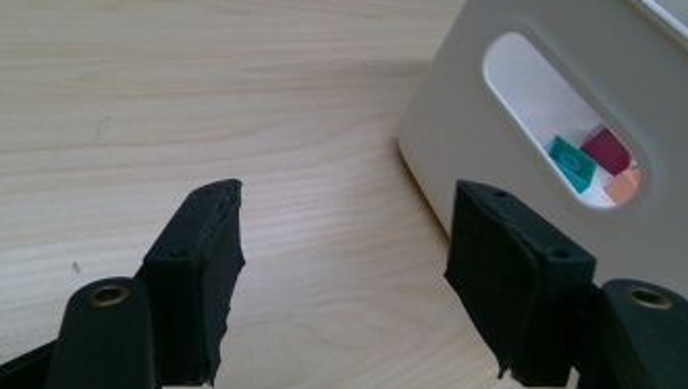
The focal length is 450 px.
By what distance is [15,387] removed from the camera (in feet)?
0.20

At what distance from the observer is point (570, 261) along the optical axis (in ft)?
0.24

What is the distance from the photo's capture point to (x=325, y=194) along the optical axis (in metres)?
0.25

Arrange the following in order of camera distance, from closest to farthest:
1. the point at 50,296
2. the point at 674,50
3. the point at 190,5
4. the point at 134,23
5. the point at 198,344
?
1. the point at 198,344
2. the point at 674,50
3. the point at 50,296
4. the point at 134,23
5. the point at 190,5

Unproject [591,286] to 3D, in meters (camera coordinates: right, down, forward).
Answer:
(0.039, 0.015, 0.075)

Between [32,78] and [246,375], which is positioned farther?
[32,78]

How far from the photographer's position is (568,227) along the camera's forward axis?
187 millimetres

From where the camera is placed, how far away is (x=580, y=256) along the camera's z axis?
0.07 meters

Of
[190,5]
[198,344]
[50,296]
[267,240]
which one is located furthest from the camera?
[190,5]

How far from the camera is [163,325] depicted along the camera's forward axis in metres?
0.07

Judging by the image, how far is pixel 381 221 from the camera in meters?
0.26

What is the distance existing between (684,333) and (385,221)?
195 millimetres

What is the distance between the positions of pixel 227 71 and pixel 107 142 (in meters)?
0.09

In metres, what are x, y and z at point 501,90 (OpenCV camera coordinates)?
(0.110, -0.073, 0.327)

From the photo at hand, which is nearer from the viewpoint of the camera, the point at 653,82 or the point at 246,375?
the point at 653,82

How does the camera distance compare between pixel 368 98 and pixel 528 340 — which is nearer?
pixel 528 340

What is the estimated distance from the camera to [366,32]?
36.7 centimetres

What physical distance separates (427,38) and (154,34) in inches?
8.81

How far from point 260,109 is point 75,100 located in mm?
103

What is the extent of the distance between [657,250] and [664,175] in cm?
2.6

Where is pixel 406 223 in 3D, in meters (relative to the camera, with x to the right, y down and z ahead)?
(0.035, 0.017, 0.262)

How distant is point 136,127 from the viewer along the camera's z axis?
0.774 ft

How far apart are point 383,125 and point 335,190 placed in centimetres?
7.1
